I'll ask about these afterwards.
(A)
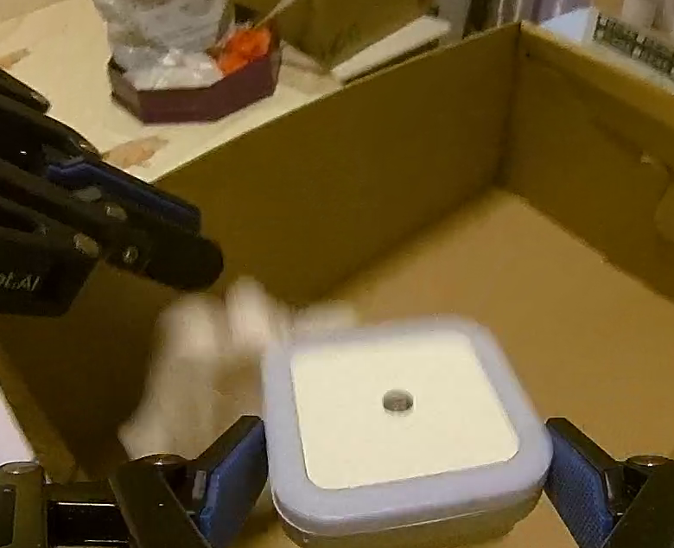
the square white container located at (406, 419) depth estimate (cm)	13.1
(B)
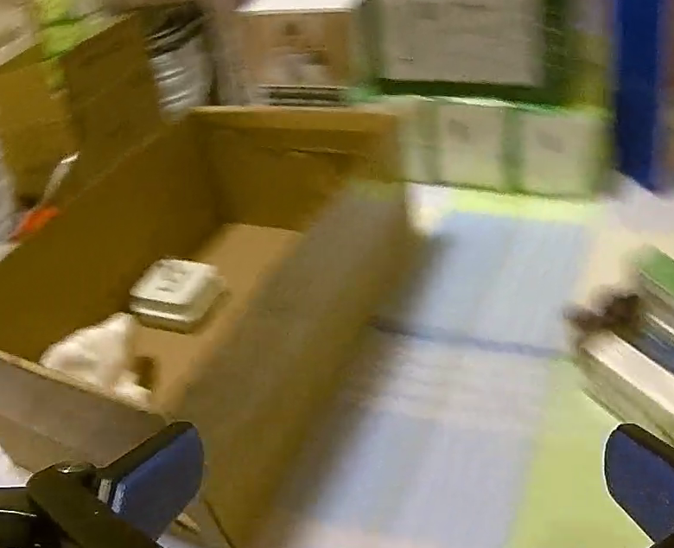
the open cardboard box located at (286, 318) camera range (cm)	36.6
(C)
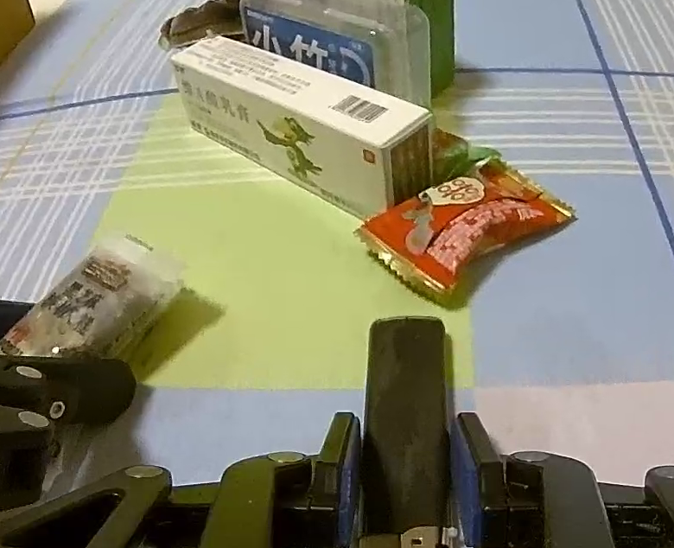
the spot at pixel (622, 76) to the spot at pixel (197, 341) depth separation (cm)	7.5
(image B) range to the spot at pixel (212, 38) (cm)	178.9
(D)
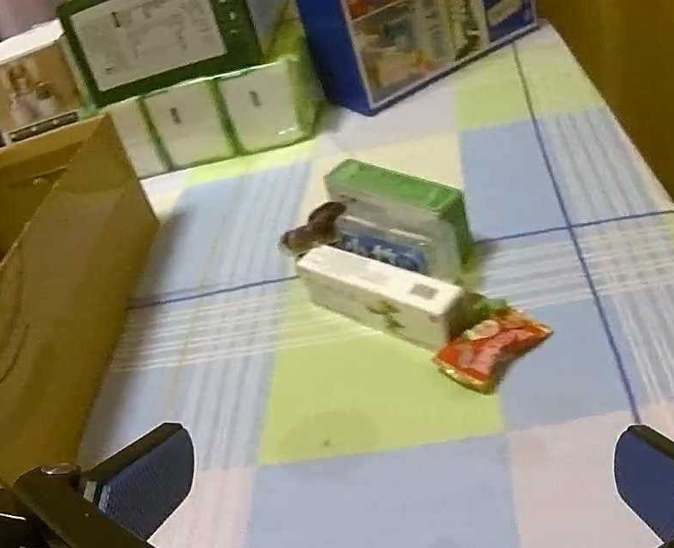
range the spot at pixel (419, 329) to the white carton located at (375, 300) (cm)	3.6
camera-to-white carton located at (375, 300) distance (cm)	42.4
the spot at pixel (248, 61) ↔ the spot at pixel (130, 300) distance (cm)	26.8
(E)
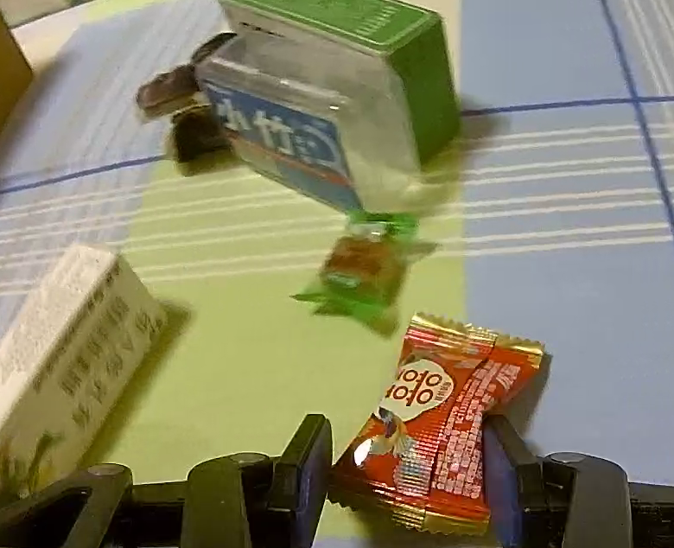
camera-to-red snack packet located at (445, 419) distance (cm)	14.3
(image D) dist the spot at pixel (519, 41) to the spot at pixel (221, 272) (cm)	48.1
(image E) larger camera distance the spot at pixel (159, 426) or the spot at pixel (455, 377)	spot at pixel (159, 426)
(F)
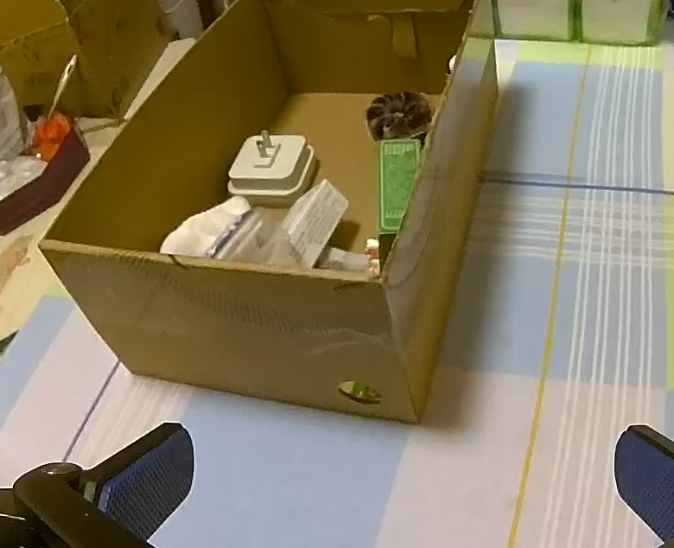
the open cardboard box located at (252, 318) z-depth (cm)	33.1
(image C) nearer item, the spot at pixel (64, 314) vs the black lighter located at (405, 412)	black lighter located at (405, 412)
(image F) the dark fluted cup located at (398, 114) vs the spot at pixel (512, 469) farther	dark fluted cup located at (398, 114)
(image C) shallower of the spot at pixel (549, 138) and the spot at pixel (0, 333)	spot at pixel (0, 333)
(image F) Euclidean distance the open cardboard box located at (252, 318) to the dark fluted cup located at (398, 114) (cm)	26.2
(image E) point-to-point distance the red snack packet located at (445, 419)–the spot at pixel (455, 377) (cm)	1.2
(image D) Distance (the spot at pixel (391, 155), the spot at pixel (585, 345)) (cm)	30.0
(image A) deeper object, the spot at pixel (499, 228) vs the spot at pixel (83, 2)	spot at pixel (83, 2)
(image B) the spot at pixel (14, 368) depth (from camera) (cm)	31.7
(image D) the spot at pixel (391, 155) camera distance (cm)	61.4
